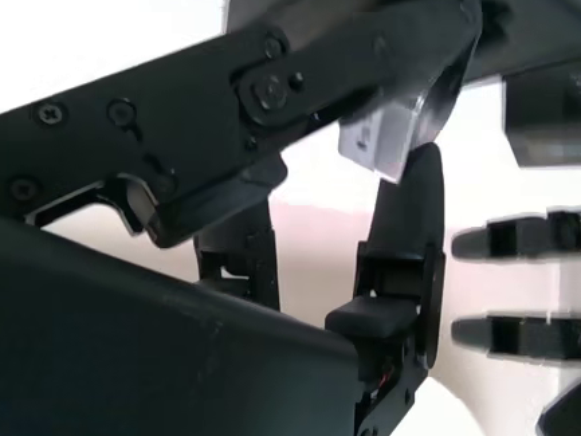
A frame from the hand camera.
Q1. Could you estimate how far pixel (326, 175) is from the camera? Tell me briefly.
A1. The distance from the camera to pixel (326, 175) is 62.1 centimetres.

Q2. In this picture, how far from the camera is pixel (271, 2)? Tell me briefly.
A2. The camera depth at pixel (271, 2) is 14.7 centimetres.

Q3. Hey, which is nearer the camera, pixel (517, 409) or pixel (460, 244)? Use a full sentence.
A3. Of pixel (517, 409) and pixel (460, 244), nearest the camera position is pixel (460, 244).

